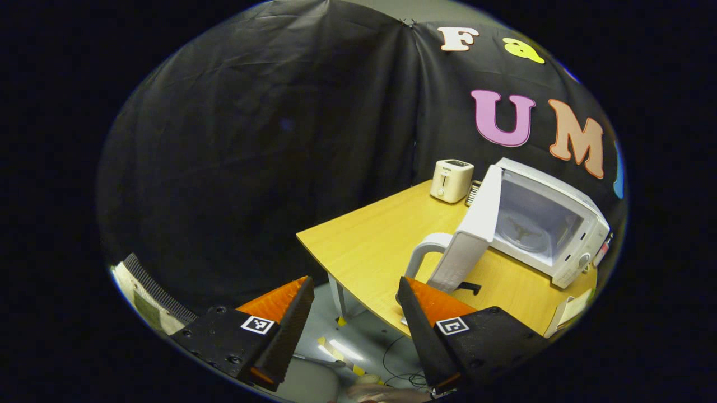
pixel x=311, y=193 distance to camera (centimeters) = 65.3
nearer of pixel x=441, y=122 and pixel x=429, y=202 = pixel x=429, y=202
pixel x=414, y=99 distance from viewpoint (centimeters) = 74.6
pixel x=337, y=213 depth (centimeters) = 76.1
